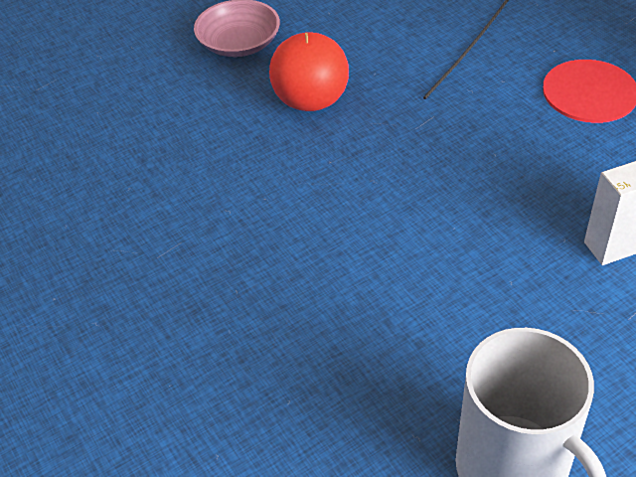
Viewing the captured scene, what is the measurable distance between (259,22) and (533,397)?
0.540m

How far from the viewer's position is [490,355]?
62.8cm

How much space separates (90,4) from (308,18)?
0.252 m

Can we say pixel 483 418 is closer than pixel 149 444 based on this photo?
Yes

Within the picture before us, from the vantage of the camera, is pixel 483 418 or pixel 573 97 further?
pixel 573 97

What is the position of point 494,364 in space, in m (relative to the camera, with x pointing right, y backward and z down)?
(0.119, -0.641, 0.085)

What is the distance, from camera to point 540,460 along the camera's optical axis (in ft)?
1.945

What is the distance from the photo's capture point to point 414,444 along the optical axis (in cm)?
69.0

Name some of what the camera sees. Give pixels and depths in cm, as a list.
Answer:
- bowl [237, 27]: 102.9 cm

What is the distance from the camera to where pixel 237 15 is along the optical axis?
103.2 cm

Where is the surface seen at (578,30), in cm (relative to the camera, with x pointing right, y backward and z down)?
(27.6, -100.2, -22.0)

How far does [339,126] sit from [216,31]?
0.202 metres

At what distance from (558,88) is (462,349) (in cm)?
32.8

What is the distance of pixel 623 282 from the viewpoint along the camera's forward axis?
0.778 metres

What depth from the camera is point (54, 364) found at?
75.2cm

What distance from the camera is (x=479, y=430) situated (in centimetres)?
59.7

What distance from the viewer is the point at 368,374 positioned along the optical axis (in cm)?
73.2

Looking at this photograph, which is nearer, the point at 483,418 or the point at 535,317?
the point at 483,418
